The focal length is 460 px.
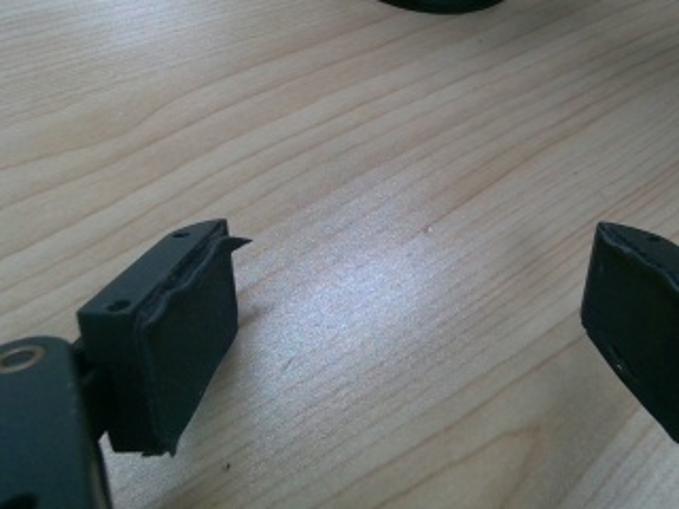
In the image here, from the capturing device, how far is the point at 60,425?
0.185ft

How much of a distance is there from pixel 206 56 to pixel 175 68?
11 mm

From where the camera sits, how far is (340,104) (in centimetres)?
14.4

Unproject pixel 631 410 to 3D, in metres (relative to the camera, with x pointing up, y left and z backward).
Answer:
(-0.037, -0.069, -0.102)

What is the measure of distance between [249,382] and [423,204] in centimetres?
6.5

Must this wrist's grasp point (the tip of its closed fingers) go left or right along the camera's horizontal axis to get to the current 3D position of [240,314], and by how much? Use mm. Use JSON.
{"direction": "left", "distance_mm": 38}

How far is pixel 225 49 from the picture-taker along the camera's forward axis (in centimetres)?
15.2

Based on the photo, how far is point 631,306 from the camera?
0.08 m

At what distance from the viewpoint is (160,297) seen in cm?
7.4

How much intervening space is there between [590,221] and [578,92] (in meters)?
0.05

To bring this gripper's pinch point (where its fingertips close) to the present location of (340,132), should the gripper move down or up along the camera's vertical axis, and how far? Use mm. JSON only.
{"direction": "up", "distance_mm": 32}

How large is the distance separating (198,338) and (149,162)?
68 millimetres

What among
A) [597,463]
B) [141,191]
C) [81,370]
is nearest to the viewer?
[81,370]

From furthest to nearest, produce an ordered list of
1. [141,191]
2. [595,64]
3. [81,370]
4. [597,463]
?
1. [595,64]
2. [141,191]
3. [597,463]
4. [81,370]

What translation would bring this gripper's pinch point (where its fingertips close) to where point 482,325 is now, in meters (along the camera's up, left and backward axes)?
(-0.022, -0.021, -0.004)

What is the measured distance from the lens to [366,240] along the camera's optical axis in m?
0.12

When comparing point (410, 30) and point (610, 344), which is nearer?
point (610, 344)

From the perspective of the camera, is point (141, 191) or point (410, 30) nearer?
point (141, 191)

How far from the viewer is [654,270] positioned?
0.07m

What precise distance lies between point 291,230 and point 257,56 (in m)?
0.07

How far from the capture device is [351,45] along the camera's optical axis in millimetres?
157

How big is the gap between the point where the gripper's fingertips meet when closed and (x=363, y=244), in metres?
0.02

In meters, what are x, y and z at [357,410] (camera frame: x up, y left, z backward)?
(-0.034, -0.004, -0.101)

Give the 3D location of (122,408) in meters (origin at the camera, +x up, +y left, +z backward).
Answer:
(-0.023, 0.032, -0.070)

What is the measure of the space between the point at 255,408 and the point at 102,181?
0.239ft

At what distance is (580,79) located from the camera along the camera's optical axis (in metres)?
0.15

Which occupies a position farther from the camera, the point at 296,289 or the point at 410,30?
the point at 410,30
